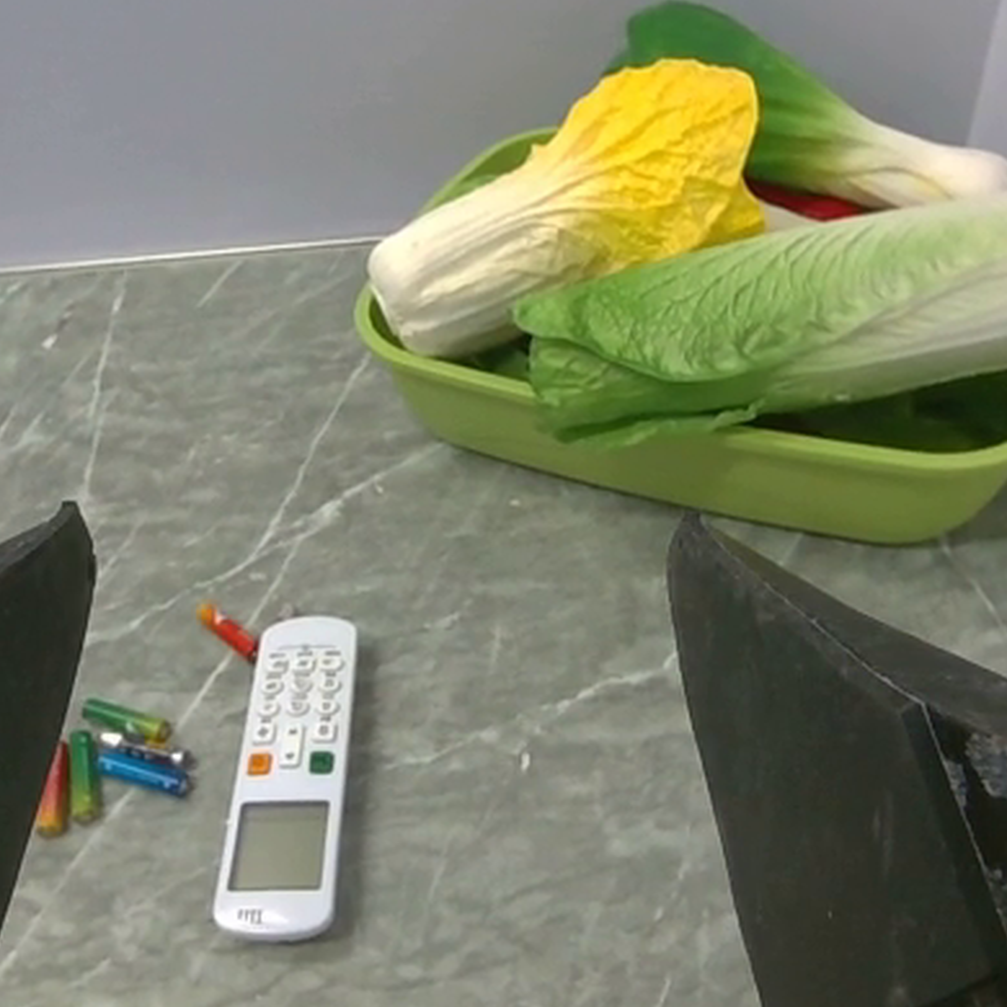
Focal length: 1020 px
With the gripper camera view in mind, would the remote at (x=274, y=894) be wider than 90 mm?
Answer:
No.
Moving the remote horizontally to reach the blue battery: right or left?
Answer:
Left.
